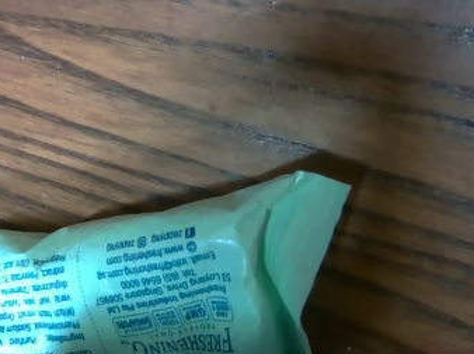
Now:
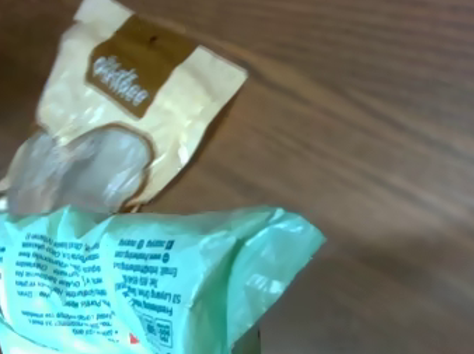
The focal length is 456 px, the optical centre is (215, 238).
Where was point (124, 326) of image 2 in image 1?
moved
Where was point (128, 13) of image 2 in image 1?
out of view
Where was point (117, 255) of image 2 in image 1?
moved
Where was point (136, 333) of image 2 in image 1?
moved
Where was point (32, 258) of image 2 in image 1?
moved
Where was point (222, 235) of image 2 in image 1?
moved
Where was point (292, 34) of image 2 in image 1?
out of view
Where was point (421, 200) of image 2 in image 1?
hidden
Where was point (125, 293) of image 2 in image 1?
moved
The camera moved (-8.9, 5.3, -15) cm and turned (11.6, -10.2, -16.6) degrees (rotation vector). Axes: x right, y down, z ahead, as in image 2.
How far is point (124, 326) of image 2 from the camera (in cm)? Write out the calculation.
Same point in image 1: it moved, so can't triangulate
Depth by eye ≈ 9.5 cm
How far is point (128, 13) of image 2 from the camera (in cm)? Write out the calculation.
Same point in image 1: out of view, so can't triangulate
Depth by eye ≈ 33.6 cm
